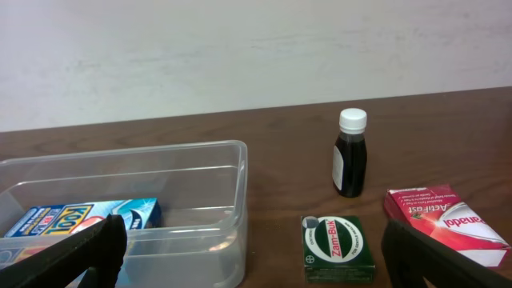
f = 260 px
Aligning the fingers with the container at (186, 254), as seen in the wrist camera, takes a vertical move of 3.7 inches down.
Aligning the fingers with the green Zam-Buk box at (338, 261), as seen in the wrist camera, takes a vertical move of 5.0 inches down.
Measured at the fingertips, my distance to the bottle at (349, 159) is 9.6 inches.
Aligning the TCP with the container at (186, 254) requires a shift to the left.
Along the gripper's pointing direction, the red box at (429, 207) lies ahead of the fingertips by 5.7 inches.
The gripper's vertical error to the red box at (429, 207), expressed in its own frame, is 4.0 inches down.
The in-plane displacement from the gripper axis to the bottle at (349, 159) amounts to 4.4 inches right and 3.0 inches down.
